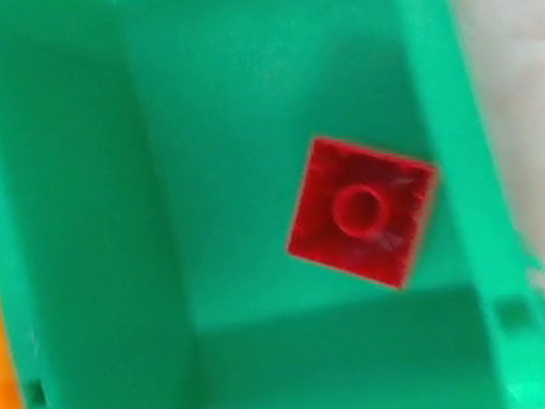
Question: whats closer to the camera pixel column 9, row 390 or the green bin seen at column 461, row 104
Answer: green bin seen at column 461, row 104

Question: I'm trying to tell which is farther from the camera, pixel column 182, row 164 or pixel column 492, row 101.
Answer: pixel column 182, row 164

Question: What distance separates pixel column 134, row 374 from the camera (centimeters)? No need to be exact.
Answer: 20

Question: Quick one: pixel column 341, row 267 or pixel column 440, row 339, which is farther out from the camera?
Answer: pixel column 440, row 339

Question: How far apart, point to point, are the green bin seen at column 461, row 104 and pixel column 134, row 374 (centimeters)? No need to be exact.
Answer: 12

